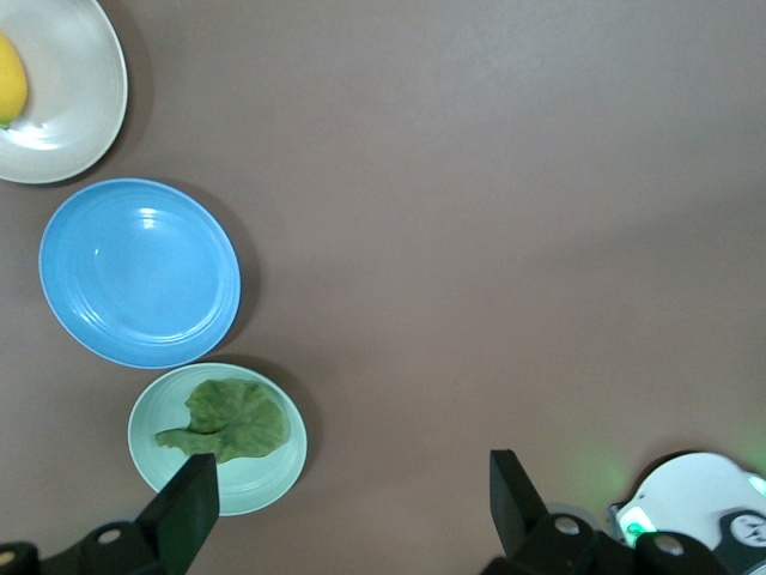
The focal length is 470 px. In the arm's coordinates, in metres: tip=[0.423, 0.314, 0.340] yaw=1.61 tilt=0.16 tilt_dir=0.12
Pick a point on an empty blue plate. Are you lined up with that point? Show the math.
Empty blue plate: at (139, 271)
Where the gripper would land: (367, 258)
Error right in the picture ~ -0.238 m
Error up in the picture ~ -0.007 m
Picture right, in the arm's axes = (cos(yaw), sin(yaw)) = (cos(1.61), sin(1.61)) = (-0.039, 0.999)
Picture up, in the arm's axes = (-sin(yaw), cos(yaw)) = (-0.999, -0.039)
Move = error right * picture right + error up * picture up = -0.238 * (-0.039, 0.999) + (-0.007) * (-0.999, -0.039) = (0.016, -0.237) m
Goal = tip + move = (0.423, 0.314) + (0.016, -0.237) = (0.439, 0.077) m
Distance to move = sqrt(0.016**2 + (-0.237)**2) = 0.238 m
Lined up (within 0.02 m)? 0.238 >= 0.02, so no
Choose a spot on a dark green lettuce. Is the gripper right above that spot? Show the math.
Dark green lettuce: at (229, 422)
Where the gripper would land: (367, 258)
Error right in the picture ~ -0.162 m
Error up in the picture ~ -0.185 m
Picture right, in the arm's axes = (cos(yaw), sin(yaw)) = (cos(1.61), sin(1.61)) = (-0.039, 0.999)
Picture up, in the arm's axes = (-sin(yaw), cos(yaw)) = (-0.999, -0.039)
Move = error right * picture right + error up * picture up = -0.162 * (-0.039, 0.999) + (-0.185) * (-0.999, -0.039) = (0.191, -0.155) m
Goal = tip + move = (0.423, 0.314) + (0.191, -0.155) = (0.614, 0.159) m
Distance to move = sqrt(0.191**2 + (-0.155)**2) = 0.246 m
Lined up (within 0.02 m)? 0.246 >= 0.02, so no
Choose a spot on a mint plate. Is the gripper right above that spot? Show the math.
Mint plate: at (289, 460)
Where the gripper would land: (367, 258)
Error right in the picture ~ -0.097 m
Error up in the picture ~ -0.235 m
Picture right, in the arm's axes = (cos(yaw), sin(yaw)) = (cos(1.61), sin(1.61)) = (-0.039, 0.999)
Picture up, in the arm's axes = (-sin(yaw), cos(yaw)) = (-0.999, -0.039)
Move = error right * picture right + error up * picture up = -0.097 * (-0.039, 0.999) + (-0.235) * (-0.999, -0.039) = (0.239, -0.088) m
Goal = tip + move = (0.423, 0.314) + (0.239, -0.088) = (0.662, 0.226) m
Distance to move = sqrt(0.239**2 + (-0.088)**2) = 0.255 m
Lined up (within 0.02 m)? 0.255 >= 0.02, so no
